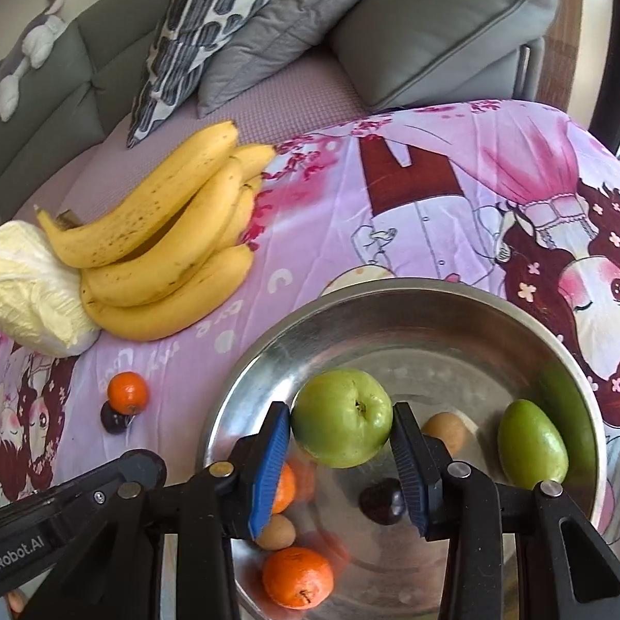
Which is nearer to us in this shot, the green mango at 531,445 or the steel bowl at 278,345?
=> the green mango
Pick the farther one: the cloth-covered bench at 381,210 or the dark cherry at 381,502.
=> the cloth-covered bench
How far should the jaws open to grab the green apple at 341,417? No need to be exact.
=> 37 mm
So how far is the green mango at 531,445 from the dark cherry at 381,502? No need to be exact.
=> 84 mm
